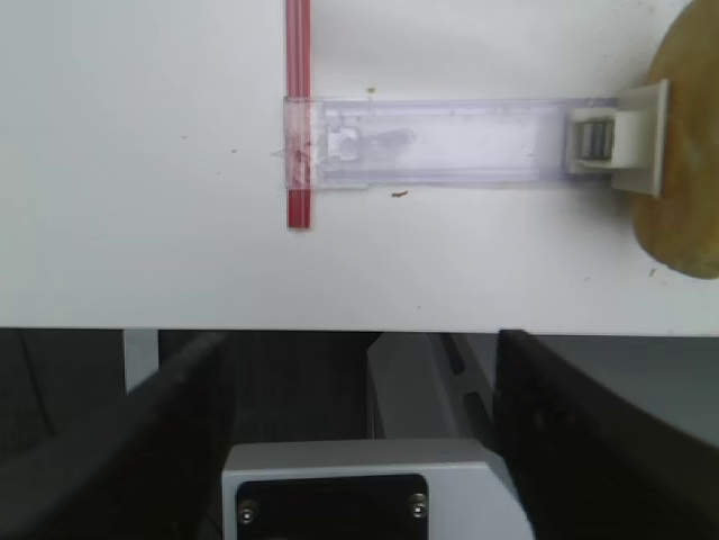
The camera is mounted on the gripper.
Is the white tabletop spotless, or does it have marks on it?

It has a few small dark and reddish-brown specks scattered on it.

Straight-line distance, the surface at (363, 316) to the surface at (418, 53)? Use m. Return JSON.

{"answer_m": 0.118}

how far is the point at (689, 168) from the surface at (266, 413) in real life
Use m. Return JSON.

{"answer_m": 0.910}

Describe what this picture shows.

A clear plastic strip with a white fitting at one end lies across a red stick on a white surface, with a rounded brownish object at the right and part of a gripper at the bottom.

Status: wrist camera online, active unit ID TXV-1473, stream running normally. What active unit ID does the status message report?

The active unit ID is TXV-1473.

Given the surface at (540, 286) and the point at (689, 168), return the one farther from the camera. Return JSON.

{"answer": "surface at (540, 286)"}

